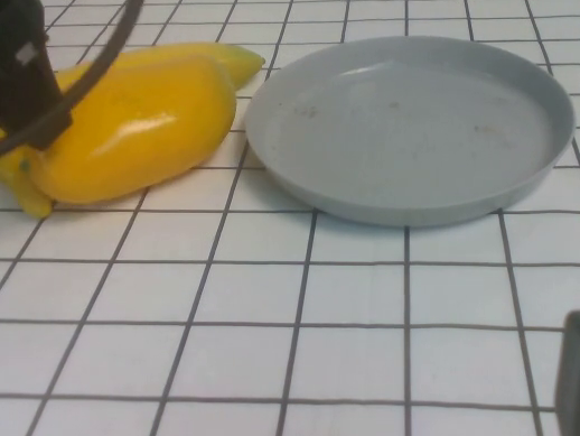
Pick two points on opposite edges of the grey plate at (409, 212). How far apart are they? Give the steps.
Actual size ≈ 18.9 cm
Opposite edges: (245, 132), (573, 132)
Apparent size = 573 - 245 = 328 px
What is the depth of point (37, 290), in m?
0.331
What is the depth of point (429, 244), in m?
0.343
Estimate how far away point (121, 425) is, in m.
0.270
